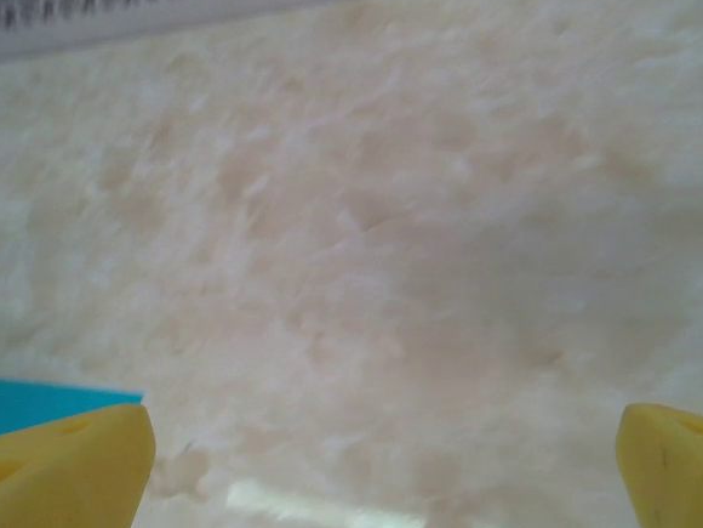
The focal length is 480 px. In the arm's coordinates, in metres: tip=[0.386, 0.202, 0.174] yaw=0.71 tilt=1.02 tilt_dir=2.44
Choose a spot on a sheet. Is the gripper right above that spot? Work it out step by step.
Sheet: pixel (44, 402)
Spot straight below the gripper: (469, 491)
Error right in the picture ≈ -0.277 m
Error up in the picture ≈ 0.060 m
Picture right, in the arm's axes = (cos(yaw), sin(yaw)) = (cos(0.71), sin(0.71)) = (0.758, 0.652)
Picture up, in the arm's axes = (-sin(yaw), cos(yaw)) = (-0.652, 0.758)
Move = error right · picture right + error up · picture up = -0.277 · (0.758, 0.652) + 0.060 · (-0.652, 0.758) = (-0.249, -0.135) m
New position = tip + move = (0.386, 0.202) + (-0.249, -0.135) = (0.137, 0.067) m
Length of the move = √((-0.249)² + (-0.135)²) = 0.283 m
Lined up (within 0.02 m)? 0.283 ≥ 0.02, so no
